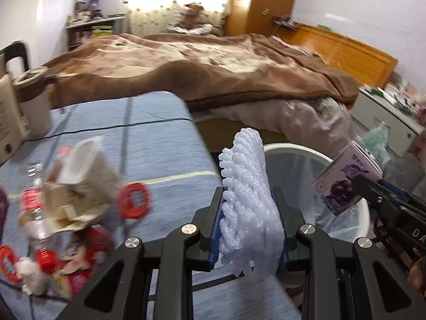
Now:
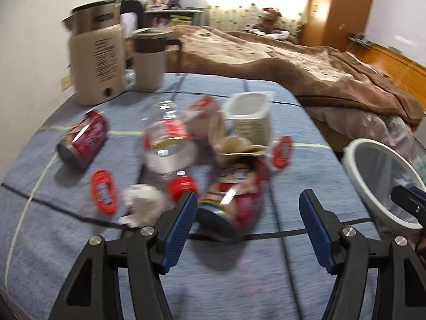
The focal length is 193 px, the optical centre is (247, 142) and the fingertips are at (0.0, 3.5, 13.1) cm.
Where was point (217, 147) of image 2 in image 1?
[53, 220]
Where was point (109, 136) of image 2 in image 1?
[9, 201]
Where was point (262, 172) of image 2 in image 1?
[96, 241]
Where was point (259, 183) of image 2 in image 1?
[92, 256]
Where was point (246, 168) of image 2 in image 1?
[78, 241]
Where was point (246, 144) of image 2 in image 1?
[71, 217]
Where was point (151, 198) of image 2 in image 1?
[28, 272]
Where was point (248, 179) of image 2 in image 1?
[79, 255]
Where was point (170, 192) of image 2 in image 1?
[38, 265]
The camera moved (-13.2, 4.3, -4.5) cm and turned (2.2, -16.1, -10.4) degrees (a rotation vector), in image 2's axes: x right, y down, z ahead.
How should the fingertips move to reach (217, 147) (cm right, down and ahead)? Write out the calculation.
Match in image 1: (53, 220)
Lens distortion: too large to triangulate
Estimated depth ≈ 18.3 cm
Right of the camera = (x - centre x) × depth / focal length = (217 - 247) × 18.3 / 193 = -2.8 cm
Down from the camera = (y - centre y) × depth / focal length = (147 - 142) × 18.3 / 193 = 0.5 cm
Offset = (right, down, depth) - fingertips = (-2.8, 0.5, 18.3) - (0.0, 3.5, 13.1) = (-2.8, -3.0, 5.2) cm
Between the fingers? no
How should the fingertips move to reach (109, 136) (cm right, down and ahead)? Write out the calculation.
Match in image 1: (9, 201)
Lens distortion: too large to triangulate
Estimated depth ≈ 24.6 cm
Right of the camera ≈ -21.5 cm
Down from the camera ≈ -1.1 cm
Offset = (right, down, depth) - fingertips = (-21.5, -1.1, 24.6) - (0.0, 3.5, 13.1) = (-21.5, -4.6, 11.5) cm
Between the fingers? no
